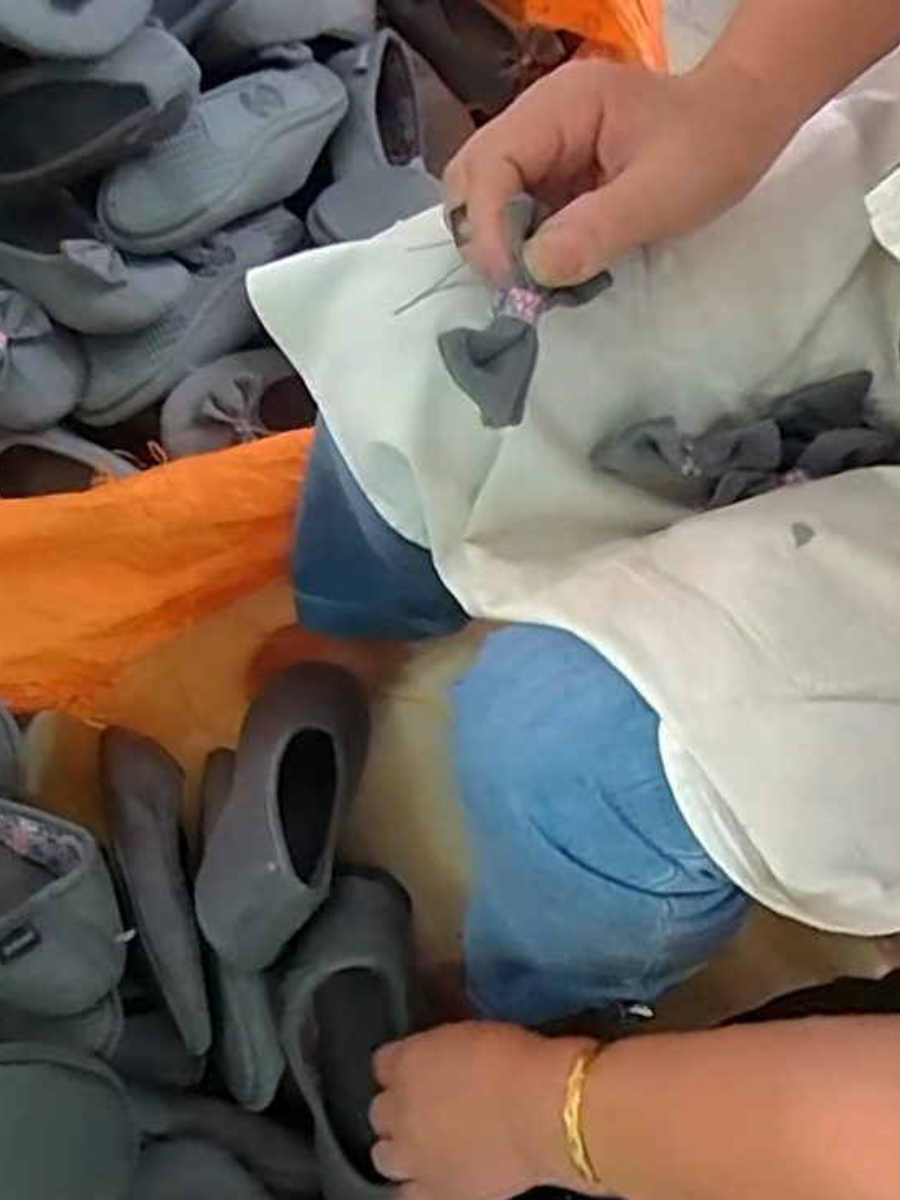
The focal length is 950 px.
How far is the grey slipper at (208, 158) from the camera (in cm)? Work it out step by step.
Edges: (97, 216), (347, 97)
Actual size across the line of sight ≈ 21.4 cm
Size in the image = √((347 − 97)² + (216 − 97)²) = 277 px
Depth = focal length × actual size / size in the image = 950 × 21.4 / 277 = 73.4 cm
